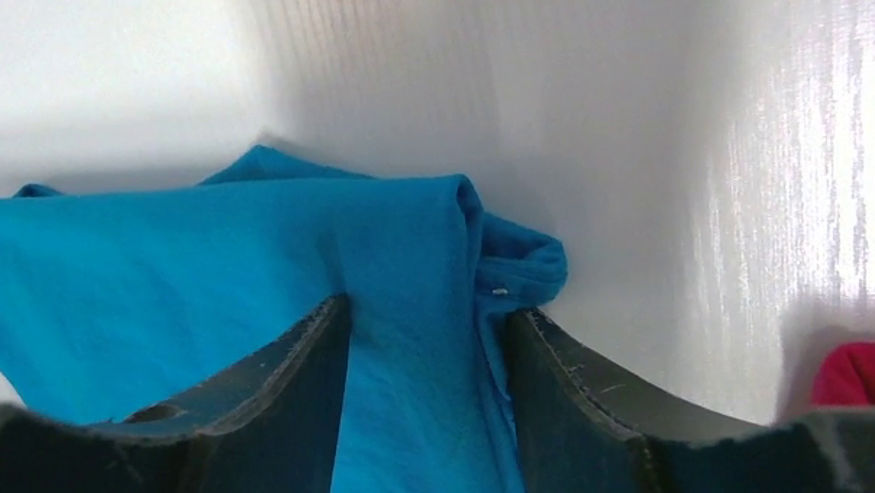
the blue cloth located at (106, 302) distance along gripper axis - 1.1 in
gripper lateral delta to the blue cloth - 4.5 in to the left
